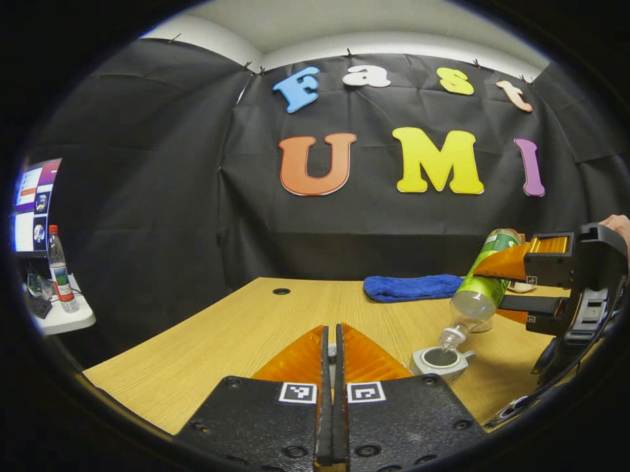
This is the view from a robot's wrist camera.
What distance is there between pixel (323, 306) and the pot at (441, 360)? 34.6cm.
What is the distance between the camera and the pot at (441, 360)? 15.2cm.
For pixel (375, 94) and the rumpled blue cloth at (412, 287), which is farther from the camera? Pixel (375, 94).
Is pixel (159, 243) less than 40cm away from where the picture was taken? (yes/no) No.
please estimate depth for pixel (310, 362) 9.4cm.
